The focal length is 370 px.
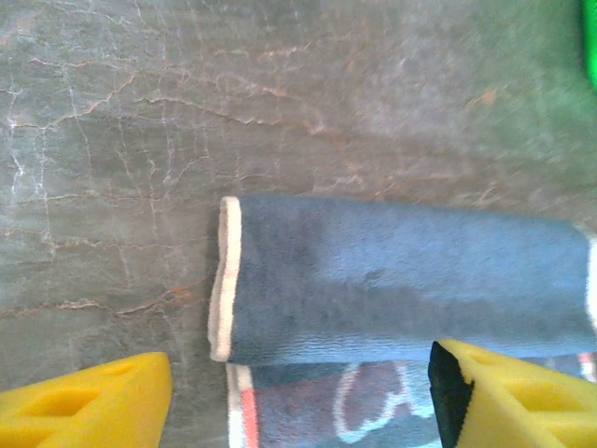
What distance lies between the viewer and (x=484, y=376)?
69 millimetres

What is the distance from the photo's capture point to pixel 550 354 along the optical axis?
229mm

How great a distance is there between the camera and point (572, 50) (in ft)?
1.128

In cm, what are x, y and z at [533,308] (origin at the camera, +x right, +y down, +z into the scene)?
(15.4, 5.4, 23.3)

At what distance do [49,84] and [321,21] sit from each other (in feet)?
0.537

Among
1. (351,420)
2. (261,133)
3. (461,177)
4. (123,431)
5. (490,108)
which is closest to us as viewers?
(123,431)

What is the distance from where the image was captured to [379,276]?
19.6 centimetres

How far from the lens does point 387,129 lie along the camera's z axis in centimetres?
24.1

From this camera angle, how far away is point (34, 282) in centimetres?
15.3

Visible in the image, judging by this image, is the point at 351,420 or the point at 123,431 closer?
the point at 123,431

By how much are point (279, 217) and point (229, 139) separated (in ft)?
0.178

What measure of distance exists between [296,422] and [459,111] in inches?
9.29

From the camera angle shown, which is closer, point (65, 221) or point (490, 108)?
point (65, 221)

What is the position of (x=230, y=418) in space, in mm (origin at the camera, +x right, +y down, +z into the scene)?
(-29, 90, 170)

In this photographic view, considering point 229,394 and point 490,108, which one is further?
point 490,108

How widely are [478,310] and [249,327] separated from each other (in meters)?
0.140

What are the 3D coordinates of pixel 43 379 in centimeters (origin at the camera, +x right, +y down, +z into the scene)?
(-10.2, 6.3, 14.8)

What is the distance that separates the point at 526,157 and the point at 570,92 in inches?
4.00

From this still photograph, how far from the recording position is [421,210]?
0.214 metres

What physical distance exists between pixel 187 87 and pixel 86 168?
67 millimetres

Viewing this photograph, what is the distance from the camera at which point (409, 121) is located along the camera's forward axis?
249mm

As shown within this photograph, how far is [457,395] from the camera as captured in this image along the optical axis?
0.247 ft

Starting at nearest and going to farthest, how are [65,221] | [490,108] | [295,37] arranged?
[65,221], [295,37], [490,108]
